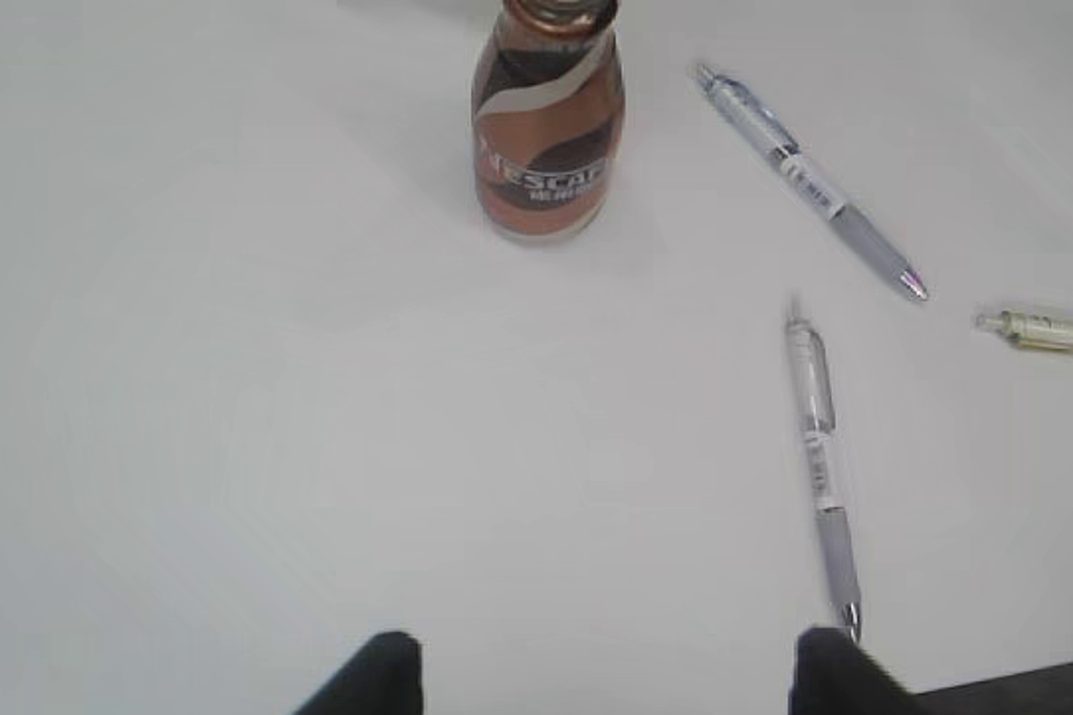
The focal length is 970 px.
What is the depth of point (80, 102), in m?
0.42
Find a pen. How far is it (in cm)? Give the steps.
Position in the image: (733, 100)
Endpoints: (698, 63), (924, 300)
Apparent span = √((924 - 698)² + (300 - 63)²) = 327 px
Real span ≈ 15.0 cm
Depth = focal length · real span / apparent span = 970 · 15.0 / 327 = 44.5 cm
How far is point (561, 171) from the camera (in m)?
0.36
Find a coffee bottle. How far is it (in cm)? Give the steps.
Position in the image: (547, 94)
Endpoints: (474, 120), (622, 120)
Apparent span = 622 - 474 = 148 px
Real span ≈ 5.4 cm
Depth = focal length · real span / apparent span = 970 · 5.4 / 148 = 35.4 cm
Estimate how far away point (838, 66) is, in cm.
46.2
